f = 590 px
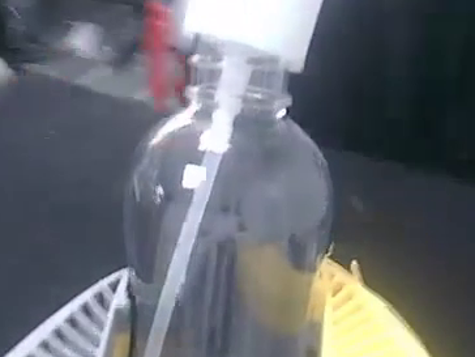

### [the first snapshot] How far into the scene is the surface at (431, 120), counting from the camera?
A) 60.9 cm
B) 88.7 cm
A

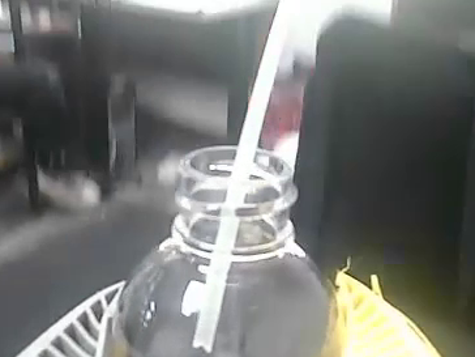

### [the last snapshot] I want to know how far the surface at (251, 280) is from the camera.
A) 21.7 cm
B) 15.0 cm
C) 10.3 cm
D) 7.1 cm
C

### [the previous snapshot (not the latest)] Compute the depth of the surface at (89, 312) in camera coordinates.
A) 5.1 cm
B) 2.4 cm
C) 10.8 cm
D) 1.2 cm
C

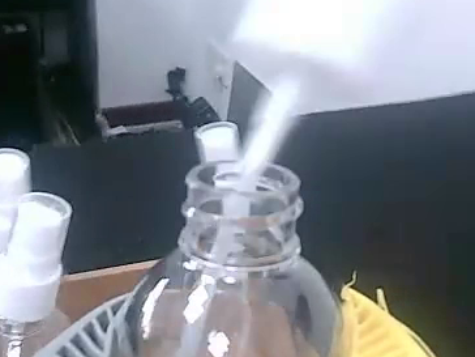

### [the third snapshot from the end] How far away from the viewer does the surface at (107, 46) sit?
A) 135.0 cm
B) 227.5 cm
B

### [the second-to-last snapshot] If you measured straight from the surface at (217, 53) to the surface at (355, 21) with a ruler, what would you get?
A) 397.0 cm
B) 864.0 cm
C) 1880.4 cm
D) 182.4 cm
D

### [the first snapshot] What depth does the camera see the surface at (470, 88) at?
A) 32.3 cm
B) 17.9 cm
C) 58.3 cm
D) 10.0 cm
C

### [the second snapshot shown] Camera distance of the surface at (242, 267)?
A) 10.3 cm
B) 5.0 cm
A

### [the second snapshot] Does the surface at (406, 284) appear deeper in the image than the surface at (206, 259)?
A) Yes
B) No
A

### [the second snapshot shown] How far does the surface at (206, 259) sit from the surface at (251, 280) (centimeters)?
0.9 cm

